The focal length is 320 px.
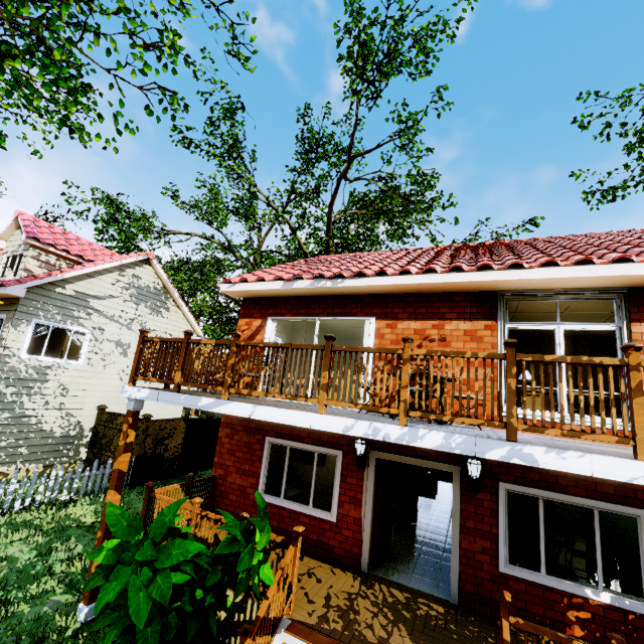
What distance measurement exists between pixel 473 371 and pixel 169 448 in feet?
39.5

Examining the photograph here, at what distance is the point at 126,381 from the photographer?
14500 millimetres

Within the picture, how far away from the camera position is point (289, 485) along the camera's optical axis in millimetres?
10391

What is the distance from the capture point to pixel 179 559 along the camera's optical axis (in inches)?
145

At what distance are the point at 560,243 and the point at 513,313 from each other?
2336mm

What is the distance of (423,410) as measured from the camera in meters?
3.88

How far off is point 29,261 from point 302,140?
2122cm

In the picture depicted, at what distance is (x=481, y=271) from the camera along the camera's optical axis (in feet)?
20.3

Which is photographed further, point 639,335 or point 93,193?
point 93,193

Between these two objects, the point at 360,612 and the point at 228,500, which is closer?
the point at 360,612

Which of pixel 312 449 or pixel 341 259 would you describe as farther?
pixel 341 259

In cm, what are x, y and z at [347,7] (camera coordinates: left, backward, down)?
(-72, -906, -885)

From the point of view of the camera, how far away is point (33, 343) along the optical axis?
47.0 feet

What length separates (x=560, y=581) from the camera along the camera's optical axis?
16.8ft

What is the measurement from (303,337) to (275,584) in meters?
7.68

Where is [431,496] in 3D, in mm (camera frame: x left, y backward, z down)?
(-3987, -11758, 6375)

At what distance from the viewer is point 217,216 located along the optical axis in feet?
87.8

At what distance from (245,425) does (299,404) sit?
218 centimetres

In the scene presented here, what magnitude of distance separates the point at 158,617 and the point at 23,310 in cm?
1179

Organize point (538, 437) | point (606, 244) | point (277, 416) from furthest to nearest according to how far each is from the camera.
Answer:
point (606, 244)
point (538, 437)
point (277, 416)

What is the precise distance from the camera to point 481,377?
6.29 m

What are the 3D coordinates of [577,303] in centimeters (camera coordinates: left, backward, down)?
(-555, -700, -40)

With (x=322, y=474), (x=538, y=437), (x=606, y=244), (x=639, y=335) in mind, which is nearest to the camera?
(x=538, y=437)
